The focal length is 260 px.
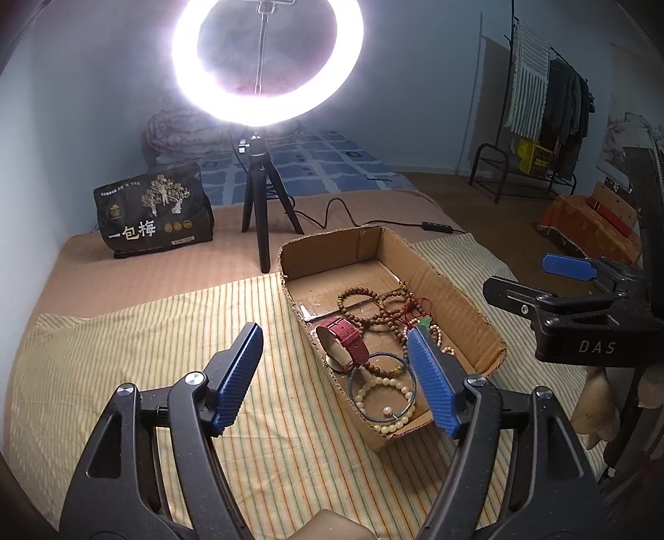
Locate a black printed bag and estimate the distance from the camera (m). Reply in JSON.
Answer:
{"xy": [155, 212], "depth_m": 0.372}

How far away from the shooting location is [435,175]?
6.114 ft

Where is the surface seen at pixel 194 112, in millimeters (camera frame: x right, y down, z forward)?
(-574, -623, 818)

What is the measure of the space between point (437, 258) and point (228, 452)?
0.42m

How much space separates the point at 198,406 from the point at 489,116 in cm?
249.9

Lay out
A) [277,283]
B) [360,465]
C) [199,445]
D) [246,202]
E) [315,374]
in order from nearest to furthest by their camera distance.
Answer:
1. [199,445]
2. [360,465]
3. [315,374]
4. [277,283]
5. [246,202]

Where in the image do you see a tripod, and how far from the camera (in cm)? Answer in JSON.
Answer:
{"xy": [261, 207], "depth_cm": 36.5}

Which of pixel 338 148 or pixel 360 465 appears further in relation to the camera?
pixel 338 148

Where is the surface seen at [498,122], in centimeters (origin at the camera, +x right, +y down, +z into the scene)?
(149.9, -126.3, 169.5)

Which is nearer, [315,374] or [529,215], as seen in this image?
[315,374]

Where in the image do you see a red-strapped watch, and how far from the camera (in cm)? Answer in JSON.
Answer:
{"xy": [346, 340], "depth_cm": 22.3}

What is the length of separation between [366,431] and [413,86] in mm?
1931

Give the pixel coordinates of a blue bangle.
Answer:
(382, 388)

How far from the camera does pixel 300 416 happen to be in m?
0.21

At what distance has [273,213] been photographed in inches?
20.85

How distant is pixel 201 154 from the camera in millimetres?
939

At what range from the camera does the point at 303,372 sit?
0.835 feet

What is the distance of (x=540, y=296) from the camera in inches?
3.99

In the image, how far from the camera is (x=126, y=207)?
0.34 metres

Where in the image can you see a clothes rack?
(509,61)

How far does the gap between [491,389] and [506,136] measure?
2593 millimetres

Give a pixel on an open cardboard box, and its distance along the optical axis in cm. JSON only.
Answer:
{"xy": [421, 282], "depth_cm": 32.8}

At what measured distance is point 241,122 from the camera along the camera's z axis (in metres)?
0.29
